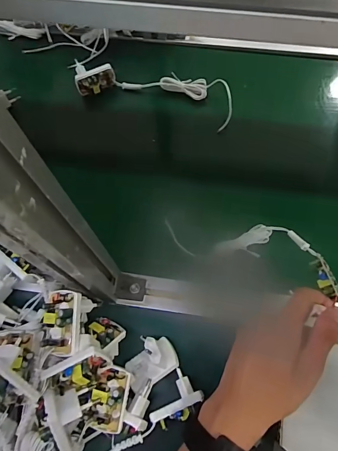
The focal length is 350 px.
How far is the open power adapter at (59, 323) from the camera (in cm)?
33.8
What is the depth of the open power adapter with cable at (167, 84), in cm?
54.6
